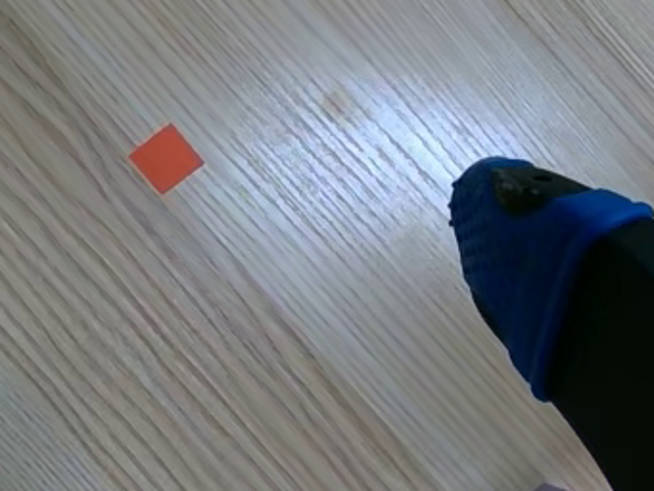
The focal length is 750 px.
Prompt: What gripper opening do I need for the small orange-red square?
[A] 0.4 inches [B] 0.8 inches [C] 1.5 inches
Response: [B]

